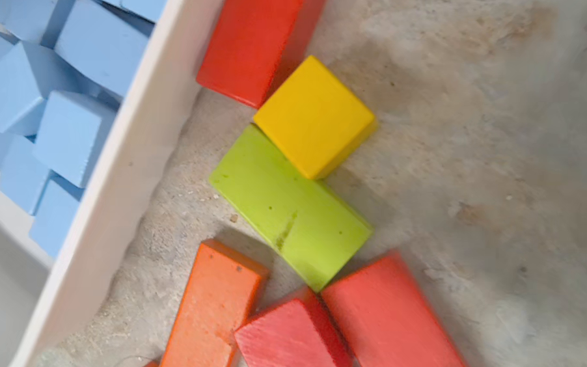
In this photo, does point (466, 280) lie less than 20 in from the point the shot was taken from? yes
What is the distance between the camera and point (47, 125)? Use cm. That's 18.1 cm.
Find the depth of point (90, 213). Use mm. It's 147 mm away.
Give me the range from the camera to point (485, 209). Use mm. Looks like 179 mm.
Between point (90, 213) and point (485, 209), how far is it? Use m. 0.140 m or so.
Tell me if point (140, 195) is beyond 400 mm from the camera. no
